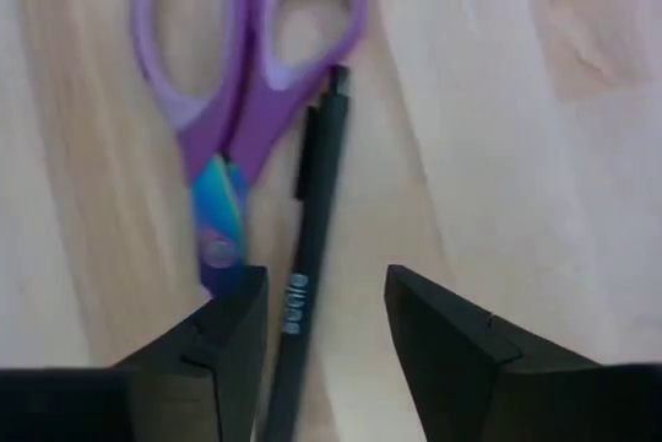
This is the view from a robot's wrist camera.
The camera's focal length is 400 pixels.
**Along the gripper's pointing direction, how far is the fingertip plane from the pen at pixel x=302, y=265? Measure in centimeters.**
1.3

